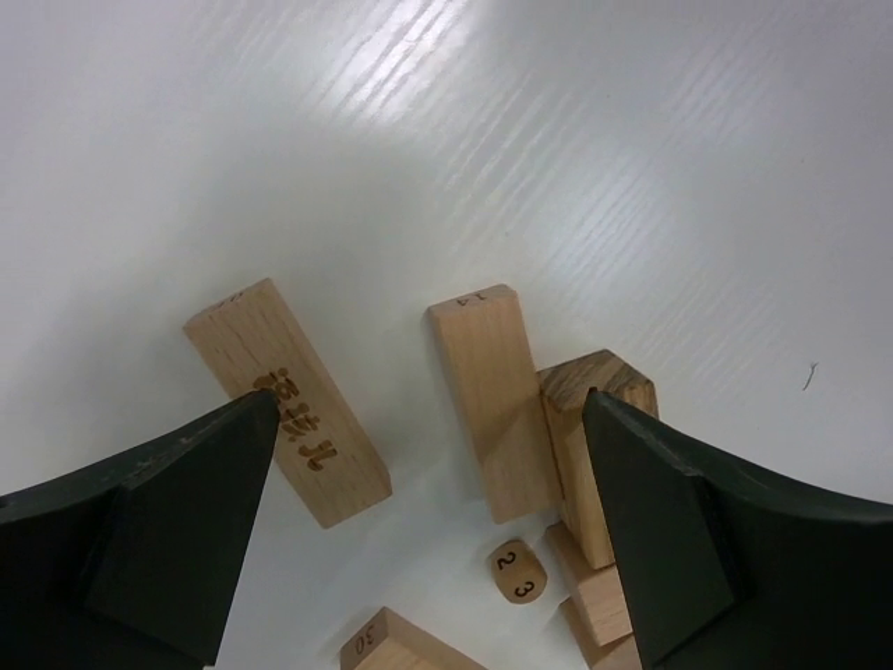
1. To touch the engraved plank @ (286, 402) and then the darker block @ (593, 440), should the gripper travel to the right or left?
right
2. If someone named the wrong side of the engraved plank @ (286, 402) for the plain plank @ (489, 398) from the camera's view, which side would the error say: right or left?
left
